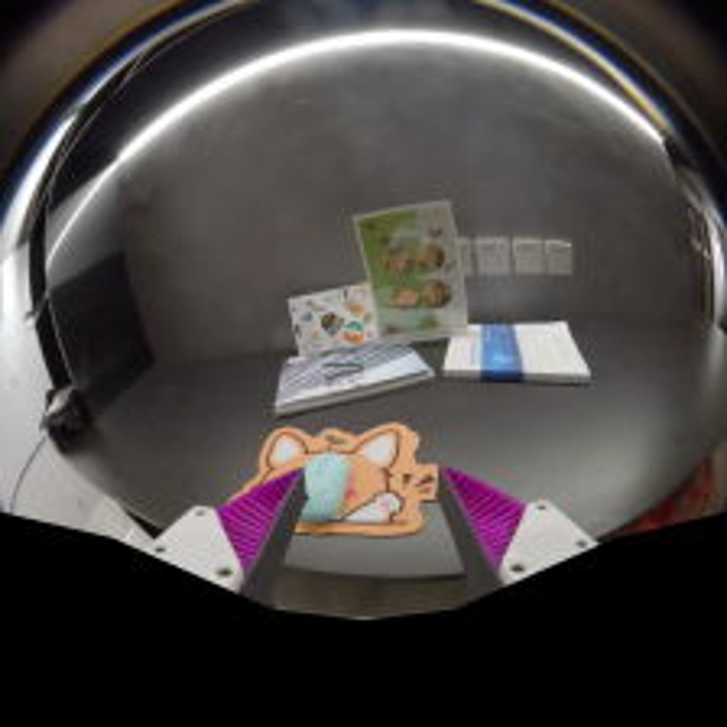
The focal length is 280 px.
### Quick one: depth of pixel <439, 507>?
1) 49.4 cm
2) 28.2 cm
2) 28.2 cm

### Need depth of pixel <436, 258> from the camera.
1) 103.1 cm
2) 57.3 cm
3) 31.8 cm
2) 57.3 cm

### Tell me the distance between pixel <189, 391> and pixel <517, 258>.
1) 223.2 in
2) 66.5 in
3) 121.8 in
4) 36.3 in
4) 36.3 in

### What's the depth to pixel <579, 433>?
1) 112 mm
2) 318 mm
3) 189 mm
2) 318 mm

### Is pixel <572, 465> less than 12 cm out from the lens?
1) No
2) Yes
1) No

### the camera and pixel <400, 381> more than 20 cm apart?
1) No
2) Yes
2) Yes

